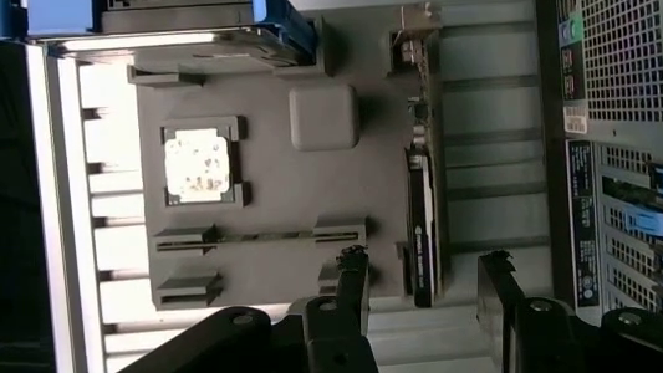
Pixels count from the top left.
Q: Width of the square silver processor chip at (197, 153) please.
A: 4.4cm.
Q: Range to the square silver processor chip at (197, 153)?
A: 33.5cm.
